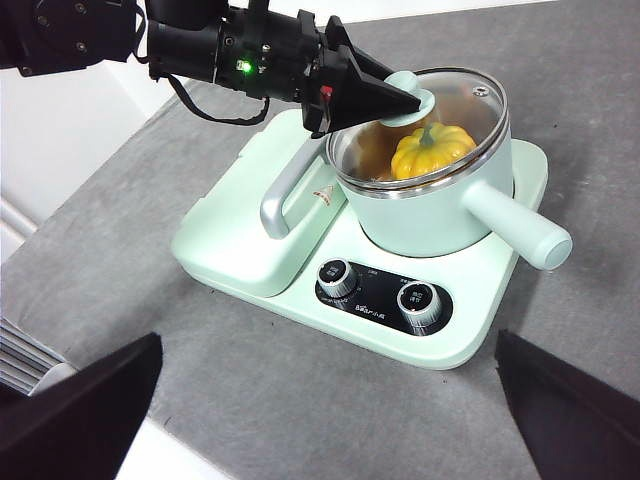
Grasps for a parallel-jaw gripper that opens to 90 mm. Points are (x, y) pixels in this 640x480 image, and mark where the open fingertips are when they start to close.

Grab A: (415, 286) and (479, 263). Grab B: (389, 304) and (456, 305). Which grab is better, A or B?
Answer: B

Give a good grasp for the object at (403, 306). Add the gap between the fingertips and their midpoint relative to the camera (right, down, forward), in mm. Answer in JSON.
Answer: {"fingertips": [[389, 318], [454, 295]], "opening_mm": 56, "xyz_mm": [77, 56, 370]}

